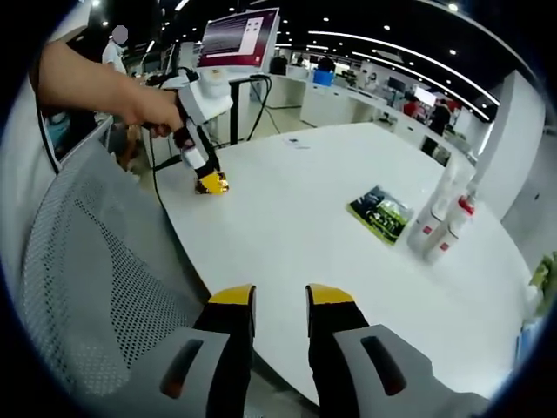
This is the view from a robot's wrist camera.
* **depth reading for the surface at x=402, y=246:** 27.7 cm
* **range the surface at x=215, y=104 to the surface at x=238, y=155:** 20.8 cm
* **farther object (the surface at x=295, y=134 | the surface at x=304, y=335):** the surface at x=295, y=134
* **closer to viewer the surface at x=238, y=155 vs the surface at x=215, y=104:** the surface at x=215, y=104
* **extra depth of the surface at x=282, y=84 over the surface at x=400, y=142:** 218.4 cm
